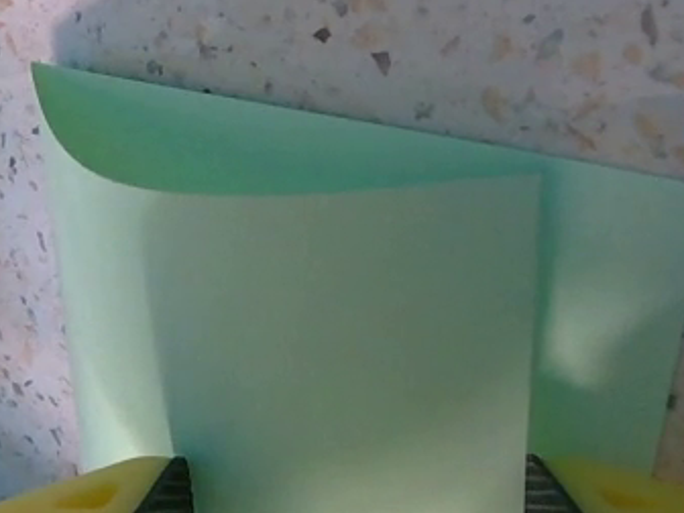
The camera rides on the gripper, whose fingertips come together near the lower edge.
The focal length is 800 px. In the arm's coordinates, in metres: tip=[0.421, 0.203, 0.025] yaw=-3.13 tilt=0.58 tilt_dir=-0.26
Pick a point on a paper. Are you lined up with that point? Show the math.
Paper: pixel (324, 308)
Going straight down, the gripper lands at: (376, 472)
Error right in the image ≈ -0.007 m
Error up in the image ≈ 0.021 m
Image right, in the arm's axes = (cos(yaw), sin(yaw)) = (cos(-3.13), sin(-3.13)) = (-1.000, -0.012)
Image up, in the arm's axes = (-sin(yaw), cos(yaw)) = (0.012, -1.000)
Move = error right * image right + error up * image up = -0.007 * (-1.000, -0.012) + 0.021 * (0.012, -1.000) = (0.007, -0.021) m
Goal = tip + move = (0.421, 0.203) + (0.007, -0.021) = (0.428, 0.182) m
Distance to move = sqrt(0.007^2 + (-0.021)^2) = 0.022 m
Lined up (within 0.02 m)? 0.022 >= 0.02, so no
